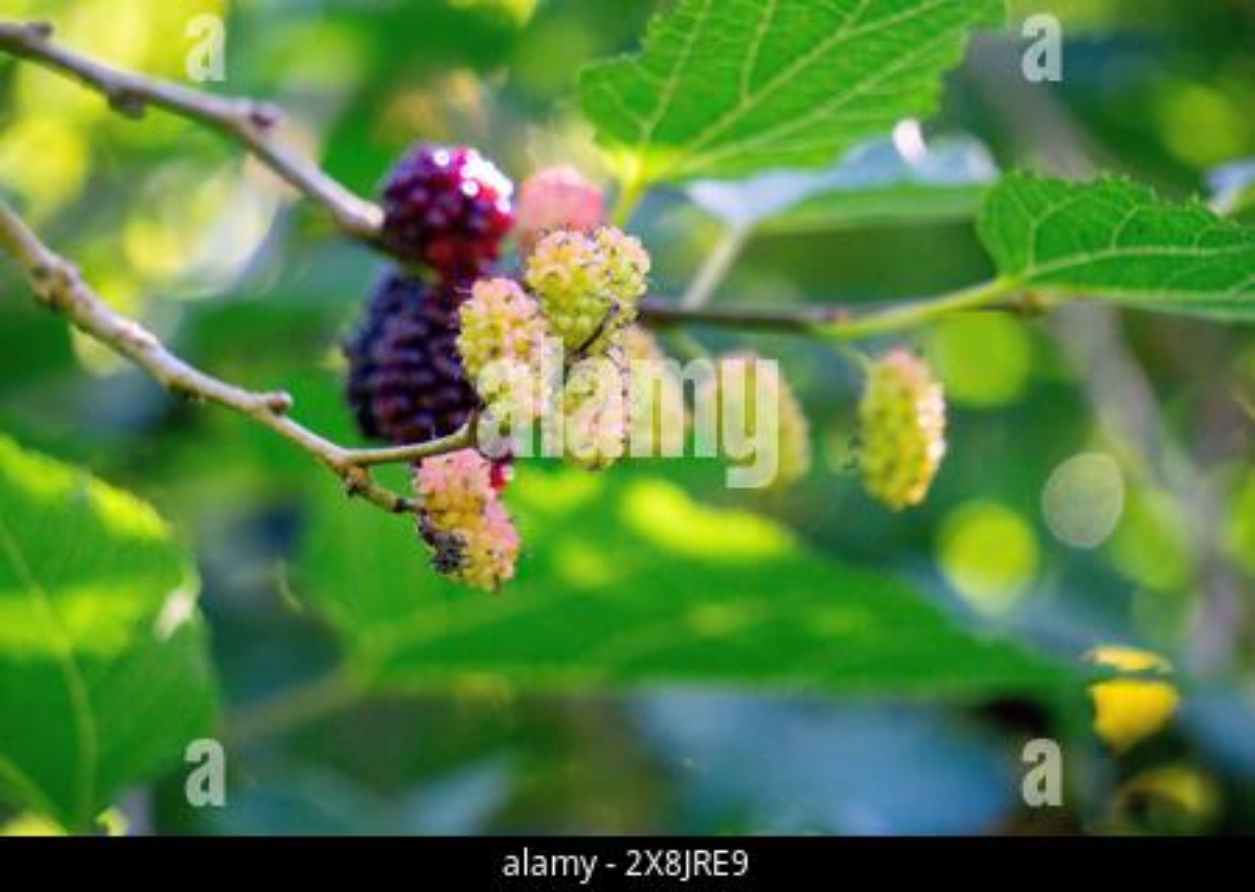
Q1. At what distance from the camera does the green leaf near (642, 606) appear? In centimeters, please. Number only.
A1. 40.6

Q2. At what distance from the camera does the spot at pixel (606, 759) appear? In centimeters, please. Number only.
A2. 59.1

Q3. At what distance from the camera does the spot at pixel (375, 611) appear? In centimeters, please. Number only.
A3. 42.4

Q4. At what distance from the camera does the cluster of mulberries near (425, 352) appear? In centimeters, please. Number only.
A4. 33.1

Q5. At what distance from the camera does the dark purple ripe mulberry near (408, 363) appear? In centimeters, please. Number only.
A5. 33.0

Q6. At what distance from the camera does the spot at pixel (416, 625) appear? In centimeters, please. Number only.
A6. 42.6

